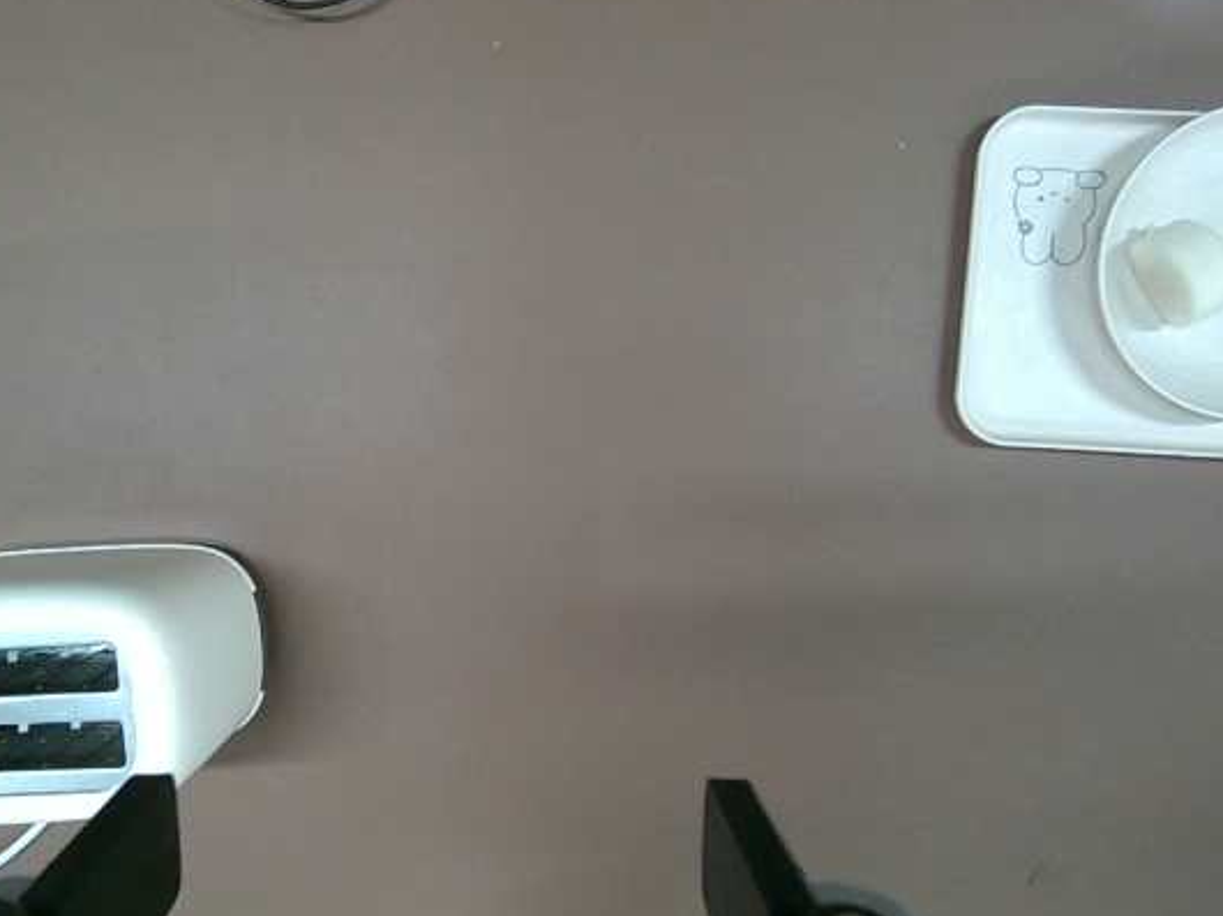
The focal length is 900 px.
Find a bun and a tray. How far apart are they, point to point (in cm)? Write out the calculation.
Bun: at (1175, 273), depth ~ 58.6 cm
Tray: at (1028, 358), depth ~ 60.1 cm
Offset in the image plane ~ 10.5 cm
Depth offset = 60.1 - 58.6 = 1.5 cm
Distance = sqrt(offset in the image plane**2 + depth offset**2) = sqrt(10.5**2 + 1.5**2) = 10.6 cm
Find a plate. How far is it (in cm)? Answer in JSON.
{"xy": [1194, 347], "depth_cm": 59.9}
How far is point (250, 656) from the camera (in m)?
0.589
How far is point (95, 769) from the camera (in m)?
0.487
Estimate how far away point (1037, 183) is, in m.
0.595
